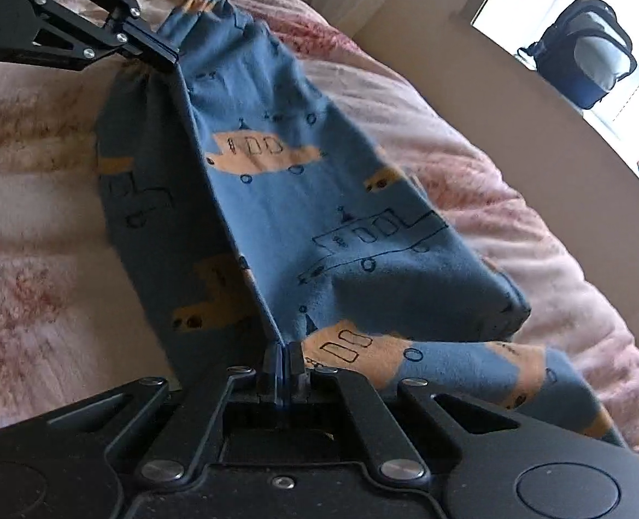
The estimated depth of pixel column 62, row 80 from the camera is 0.252 m.
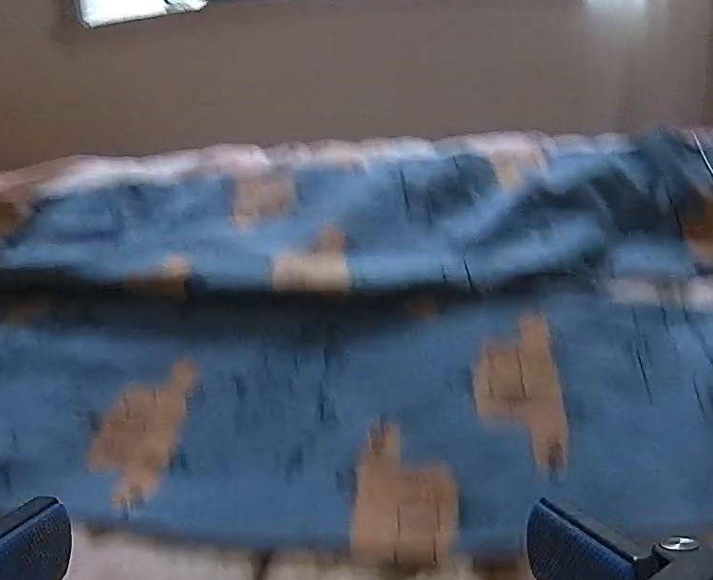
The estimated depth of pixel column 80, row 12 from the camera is 1.695 m.
